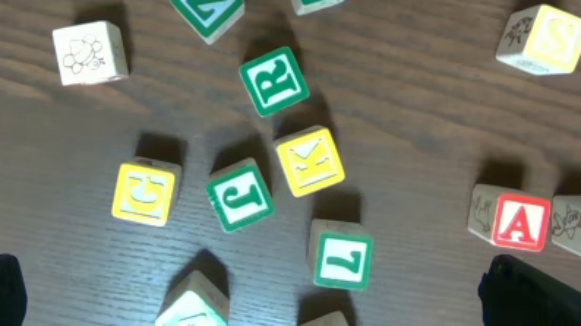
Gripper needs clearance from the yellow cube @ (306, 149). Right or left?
Left
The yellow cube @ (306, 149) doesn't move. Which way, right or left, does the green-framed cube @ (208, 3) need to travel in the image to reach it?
Right
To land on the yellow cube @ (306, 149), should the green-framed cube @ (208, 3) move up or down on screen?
Down
